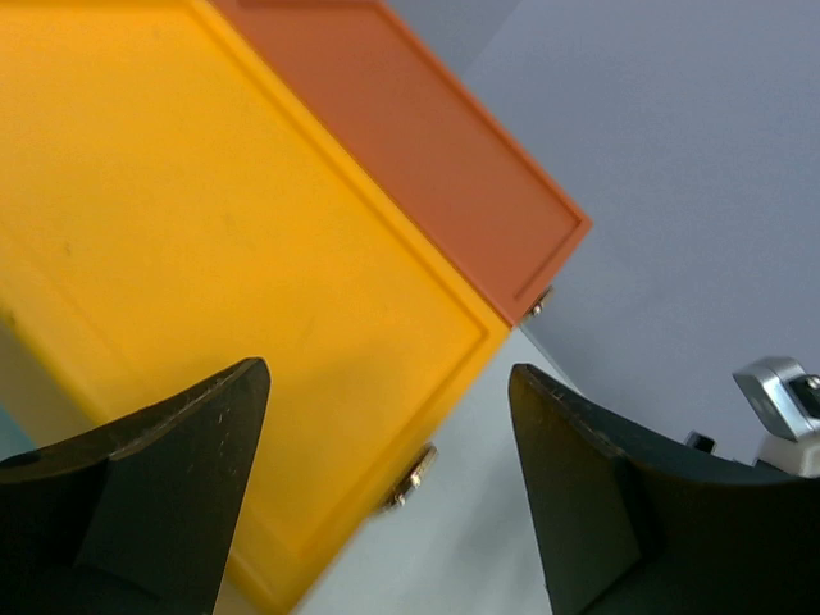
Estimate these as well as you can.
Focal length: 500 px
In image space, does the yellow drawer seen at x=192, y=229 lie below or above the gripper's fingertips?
Above.
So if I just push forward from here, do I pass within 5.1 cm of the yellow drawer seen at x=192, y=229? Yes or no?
No.
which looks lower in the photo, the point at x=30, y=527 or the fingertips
The point at x=30, y=527.
